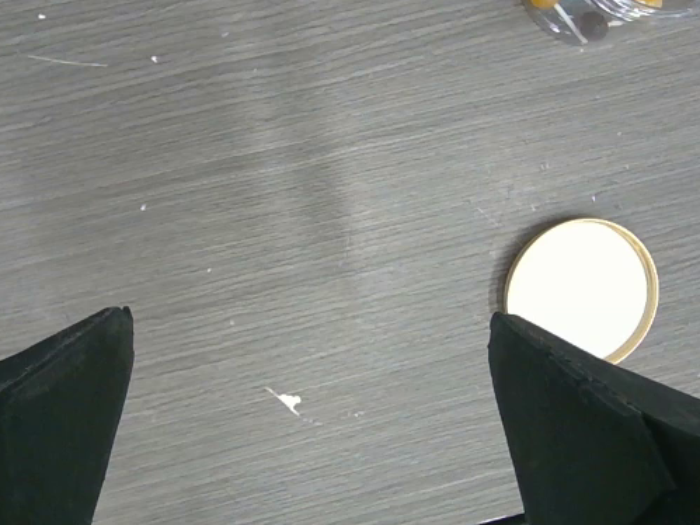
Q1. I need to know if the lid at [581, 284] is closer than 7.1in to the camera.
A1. no

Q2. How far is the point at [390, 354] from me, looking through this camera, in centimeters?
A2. 33.2cm

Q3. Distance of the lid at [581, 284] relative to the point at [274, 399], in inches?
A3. 7.0in

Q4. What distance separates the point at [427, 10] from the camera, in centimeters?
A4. 30.5cm

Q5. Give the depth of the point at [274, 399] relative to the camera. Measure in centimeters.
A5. 32.6cm

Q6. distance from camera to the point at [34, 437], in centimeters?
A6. 9.6cm

